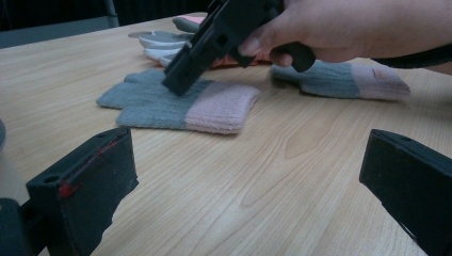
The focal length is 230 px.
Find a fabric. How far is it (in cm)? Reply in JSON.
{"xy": [211, 109], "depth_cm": 21.5}
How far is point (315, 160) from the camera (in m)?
0.186
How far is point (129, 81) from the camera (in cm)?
26.8
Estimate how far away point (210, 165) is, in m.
0.178
